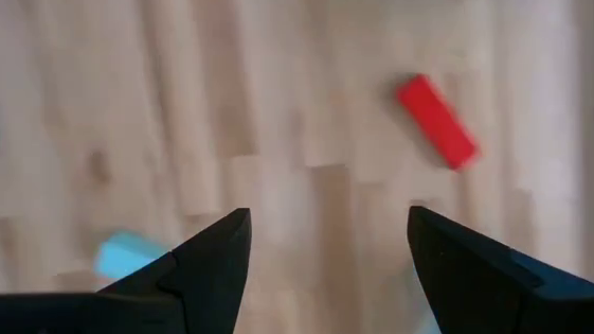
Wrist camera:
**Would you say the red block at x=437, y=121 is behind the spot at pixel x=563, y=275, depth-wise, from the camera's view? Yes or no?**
Yes.

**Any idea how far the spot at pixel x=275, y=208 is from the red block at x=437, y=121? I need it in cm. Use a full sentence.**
The spot at pixel x=275, y=208 and the red block at x=437, y=121 are 16.7 cm apart.

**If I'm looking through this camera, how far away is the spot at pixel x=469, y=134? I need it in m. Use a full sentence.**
The spot at pixel x=469, y=134 sits 0.315 m from the camera.

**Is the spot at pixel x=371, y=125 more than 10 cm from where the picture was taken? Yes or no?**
Yes.

